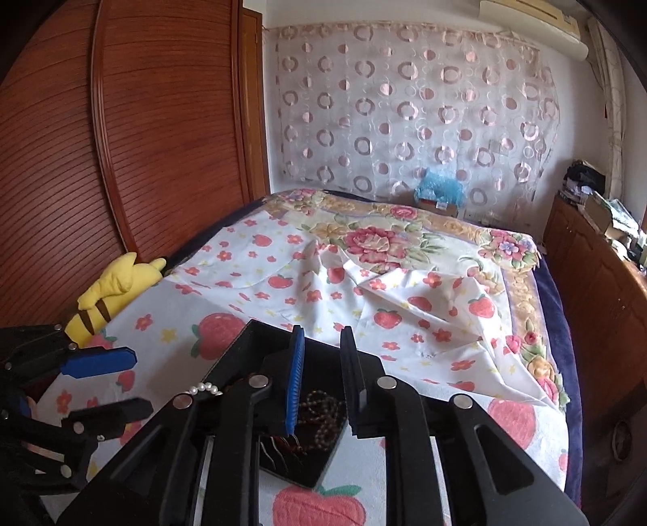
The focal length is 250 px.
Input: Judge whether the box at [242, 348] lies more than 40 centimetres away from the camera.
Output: No.
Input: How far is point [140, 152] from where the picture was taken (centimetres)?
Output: 62.3 centimetres.
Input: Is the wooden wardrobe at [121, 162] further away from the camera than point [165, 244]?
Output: No.
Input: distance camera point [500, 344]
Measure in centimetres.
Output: 46.4 centimetres.
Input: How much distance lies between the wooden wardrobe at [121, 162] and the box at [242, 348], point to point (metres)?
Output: 0.807 metres.
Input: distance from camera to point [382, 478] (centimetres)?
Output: 16.0 centimetres.
